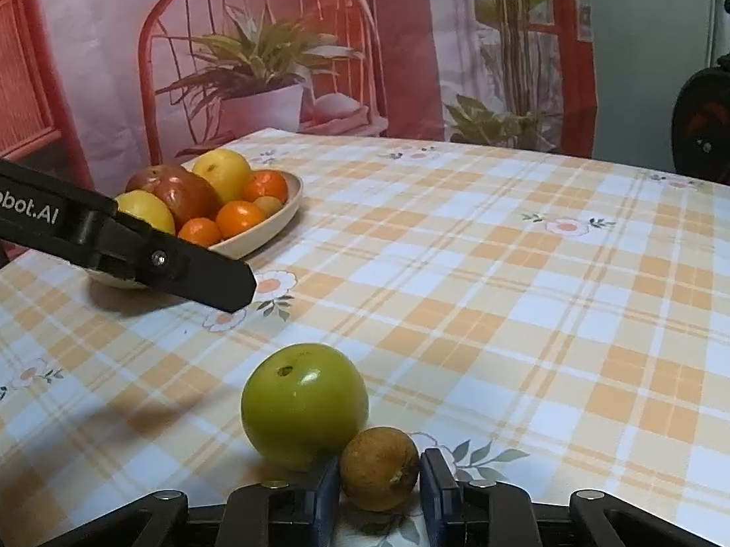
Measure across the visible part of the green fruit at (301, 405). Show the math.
Real span: about 4.7 cm
Opposite edges: (247, 436), (359, 373)
Apparent span = sqrt((359 - 247)^2 + (436 - 373)^2) = 129 px
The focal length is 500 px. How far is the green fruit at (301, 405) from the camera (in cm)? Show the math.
Distance from the camera = focal length * real span / apparent span = 500 * 4.7 / 129 = 18.2 cm
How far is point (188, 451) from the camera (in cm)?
20.7
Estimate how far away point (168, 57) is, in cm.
65.1
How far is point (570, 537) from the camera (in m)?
0.086
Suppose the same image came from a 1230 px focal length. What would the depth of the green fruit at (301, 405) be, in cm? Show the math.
Distance from the camera = focal length * real span / apparent span = 1230 * 4.7 / 129 = 44.8 cm
